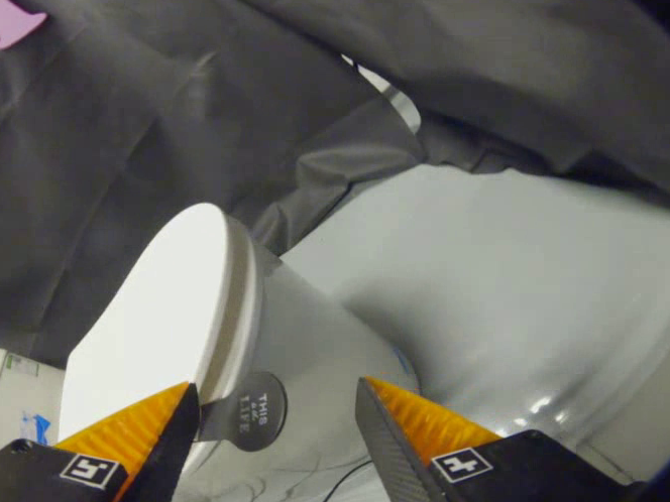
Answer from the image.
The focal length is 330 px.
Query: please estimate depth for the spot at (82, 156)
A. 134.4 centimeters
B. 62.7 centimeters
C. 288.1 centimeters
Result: B
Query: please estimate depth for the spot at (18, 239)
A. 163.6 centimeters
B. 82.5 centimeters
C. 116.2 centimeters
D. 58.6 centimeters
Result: D
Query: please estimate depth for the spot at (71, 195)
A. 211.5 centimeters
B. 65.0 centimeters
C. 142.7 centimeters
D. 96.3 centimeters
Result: B
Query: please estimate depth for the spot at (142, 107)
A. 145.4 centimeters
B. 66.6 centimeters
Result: B
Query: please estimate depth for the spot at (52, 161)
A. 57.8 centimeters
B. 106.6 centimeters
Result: A
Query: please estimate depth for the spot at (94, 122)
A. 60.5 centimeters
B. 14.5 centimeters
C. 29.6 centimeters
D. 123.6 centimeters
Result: A
